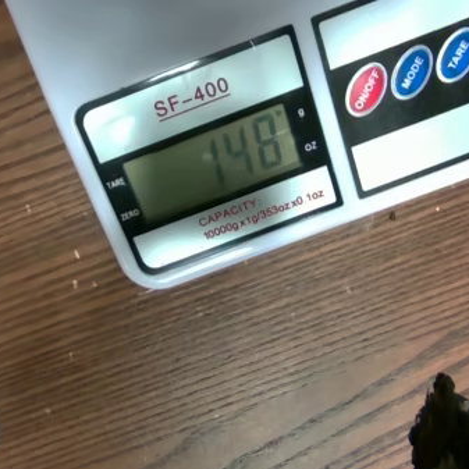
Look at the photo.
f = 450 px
### Tool tip moves 3 centimetres along its heading. Still short of the display afterwards? True or false?
true

### sideways offset the scale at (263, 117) vs gripper
Report lengths in cm.
right by 1.5

### How far does the arm still need to advance before the fingertips are even with the scale, in cm? Digits only.
6.9

### Which side of the fingers is the display on, and how far over, in cm?
left by 0.7

